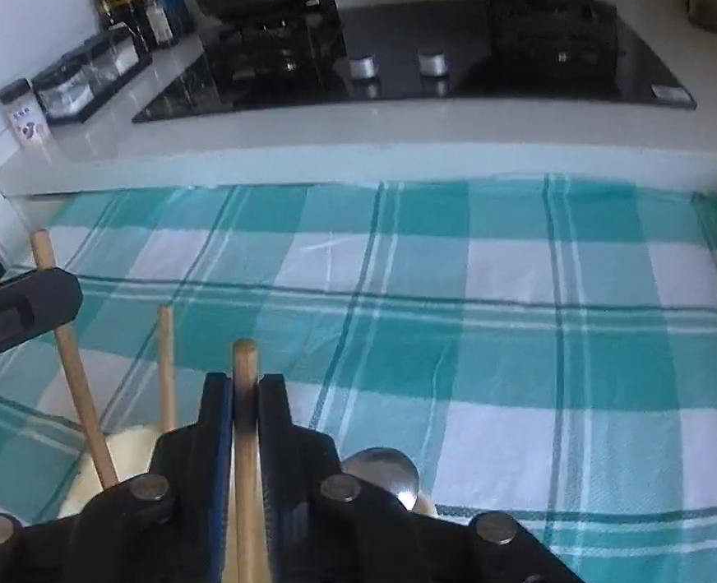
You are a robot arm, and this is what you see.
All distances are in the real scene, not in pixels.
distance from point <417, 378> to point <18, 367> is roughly 14.8 inches
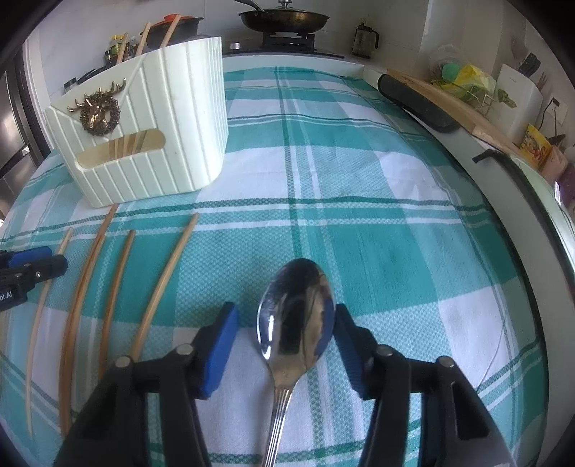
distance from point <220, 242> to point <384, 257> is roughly 4.5 inches
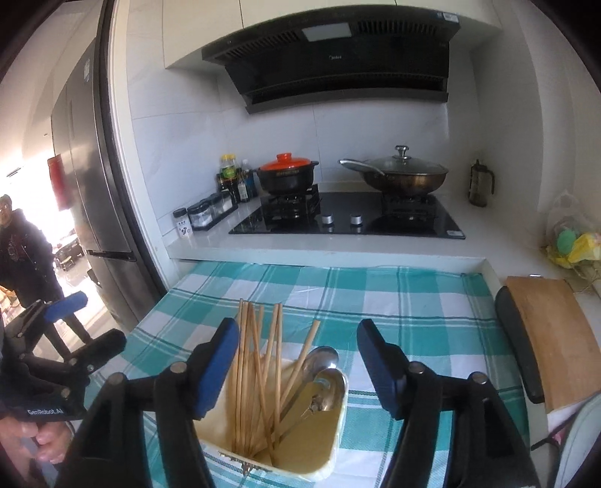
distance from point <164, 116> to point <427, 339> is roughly 42.3 inches
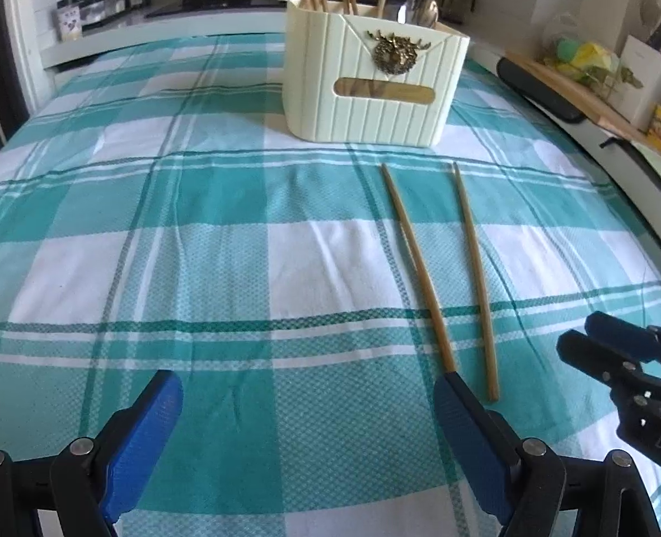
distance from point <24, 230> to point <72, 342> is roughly 5.3 inches
